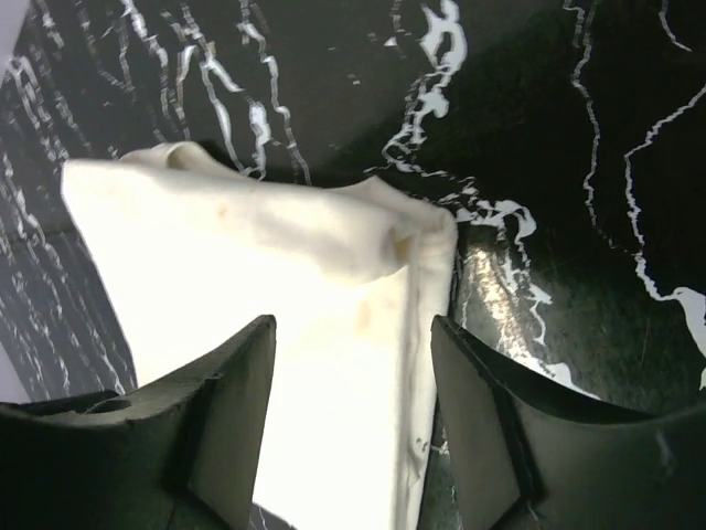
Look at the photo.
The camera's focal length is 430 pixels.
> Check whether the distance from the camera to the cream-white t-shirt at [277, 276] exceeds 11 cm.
yes
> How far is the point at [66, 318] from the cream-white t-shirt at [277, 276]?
41.0 cm
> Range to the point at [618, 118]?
13.6 cm
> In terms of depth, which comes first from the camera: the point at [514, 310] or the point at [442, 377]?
the point at [442, 377]
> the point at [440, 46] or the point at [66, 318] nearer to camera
the point at [440, 46]
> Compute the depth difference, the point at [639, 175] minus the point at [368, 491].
-8.5 cm
